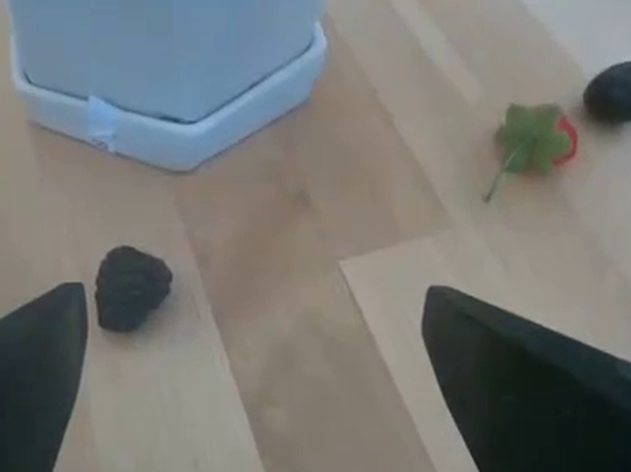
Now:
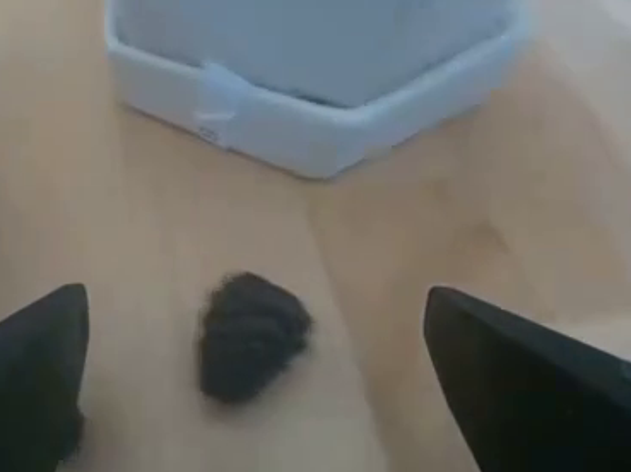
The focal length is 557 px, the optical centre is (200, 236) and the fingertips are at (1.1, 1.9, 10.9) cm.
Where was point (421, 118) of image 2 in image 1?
[254, 120]
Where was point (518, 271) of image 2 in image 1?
[320, 223]
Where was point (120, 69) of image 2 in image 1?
[29, 101]
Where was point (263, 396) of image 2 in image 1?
[144, 326]
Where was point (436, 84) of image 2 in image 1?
[257, 97]
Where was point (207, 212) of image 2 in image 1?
[101, 203]
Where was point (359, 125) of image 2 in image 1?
[206, 133]
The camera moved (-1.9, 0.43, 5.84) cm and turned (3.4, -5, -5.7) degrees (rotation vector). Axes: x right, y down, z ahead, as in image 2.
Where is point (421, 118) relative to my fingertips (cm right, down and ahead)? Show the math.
In image 1: (254, 120)
Lens distortion: small
Corrected for the turn = (254, 120) rotated by (-3.4, 5, 5.7) degrees = (312, 161)
Disparity in x = 312 - 421 = -109 px
Pixels from centre = 312 - 200 = 112 px
Depth = (focal length × move right - pixels from centre × move ahead) / disparity = (557 × (-1.9) - 112 × 5.84) / (-109) = (-1058.3 - 654.08) / (-109) = -1712.38 / (-109) = 15.7 cm
Right of the camera = (x - centre x) × depth / focal length = (421 - 200) × 15.7 / 557 = 6.2 cm
Down from the camera = (y - centre y) × depth / focal length = (118 - 236) × 15.7 / 557 = -3.3 cm
From the fingertips = (right, down, depth) - fingertips = (6.2, -3.3, 15.7) - (1.1, 1.9, 10.9) = (5.1, -5.2, 4.8) cm
Between the fingers? no
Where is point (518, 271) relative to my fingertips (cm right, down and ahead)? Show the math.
In image 1: (320, 223)
Lens distortion: small
Corrected for the turn = (320, 223) rotated by (-3.4, 5, 5.7) degrees = (371, 271)
Disparity in x = 371 - 518 = -147 px
Pixels from centre = 371 - 200 = 171 px
Depth = (focal length × move right - pixels from centre × move ahead) / disparity = (557 × (-1.9) - 171 × 5.84) / (-147) = (-1058.3 - 998.64) / (-147) = -2056.94 / (-147) = 14.0 cm
Right of the camera = (x - centre x) × depth / focal length = (518 - 200) × 14.0 / 557 = 8.0 cm
Down from the camera = (y - centre y) × depth / focal length = (271 - 236) × 14.0 / 557 = 0.9 cm
From the fingertips = (right, down, depth) - fingertips = (8.0, 0.9, 14.0) - (1.1, 1.9, 10.9) = (6.9, -1.0, 3.1) cm
Between the fingers? no
